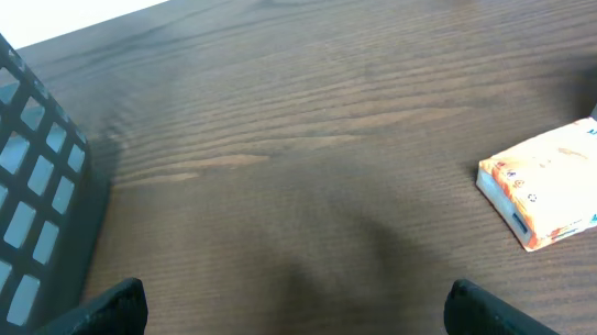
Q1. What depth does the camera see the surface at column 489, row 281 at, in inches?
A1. The camera is 7.7 in from the surface at column 489, row 281.

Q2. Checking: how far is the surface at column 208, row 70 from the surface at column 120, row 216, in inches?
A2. Somewhere around 7.1 in.

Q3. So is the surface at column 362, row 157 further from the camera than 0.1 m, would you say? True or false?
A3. True.

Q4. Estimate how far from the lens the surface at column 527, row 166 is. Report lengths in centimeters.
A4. It's roughly 20.3 cm from the lens.

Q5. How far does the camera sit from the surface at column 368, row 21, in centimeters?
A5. The camera is 36.6 cm from the surface at column 368, row 21.

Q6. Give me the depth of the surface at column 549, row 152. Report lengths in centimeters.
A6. About 20.4 cm.

